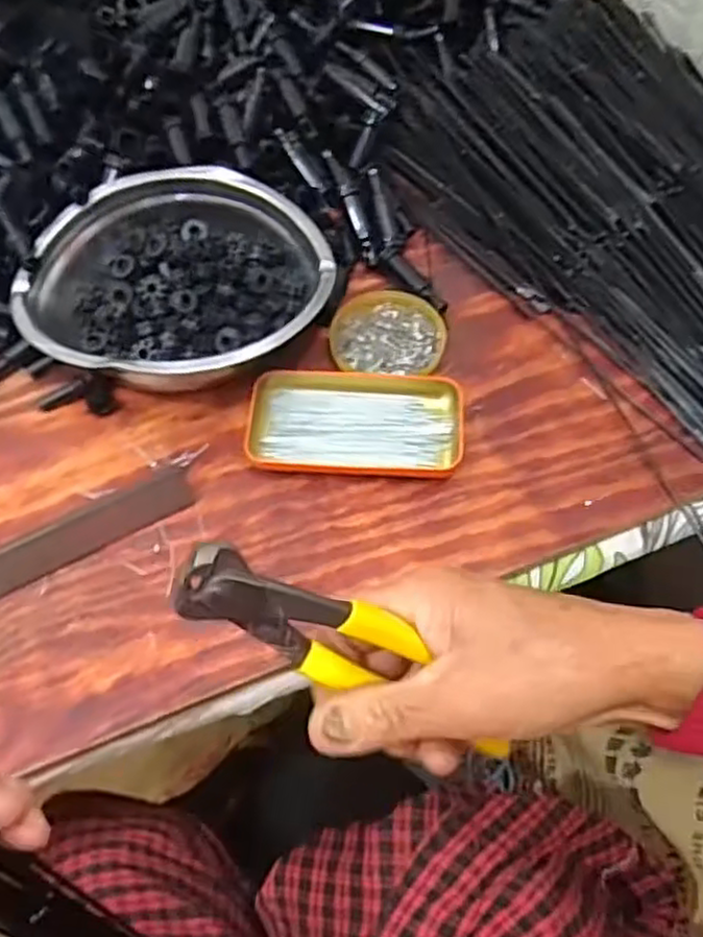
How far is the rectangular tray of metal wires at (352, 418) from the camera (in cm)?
50.8
